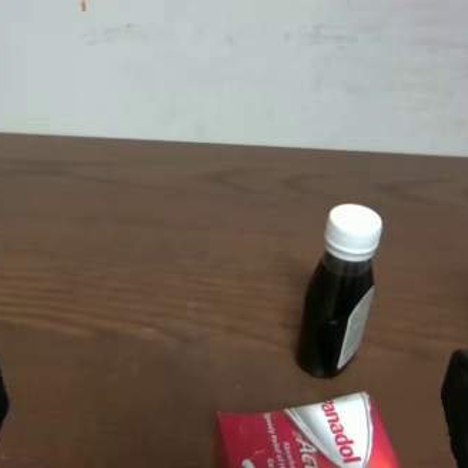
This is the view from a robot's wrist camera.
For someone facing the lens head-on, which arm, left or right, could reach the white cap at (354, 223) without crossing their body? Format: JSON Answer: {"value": "left"}
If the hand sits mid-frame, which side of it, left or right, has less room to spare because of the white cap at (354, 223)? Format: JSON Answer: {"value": "right"}
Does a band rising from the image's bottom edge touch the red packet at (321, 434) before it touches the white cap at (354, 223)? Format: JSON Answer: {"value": "yes"}
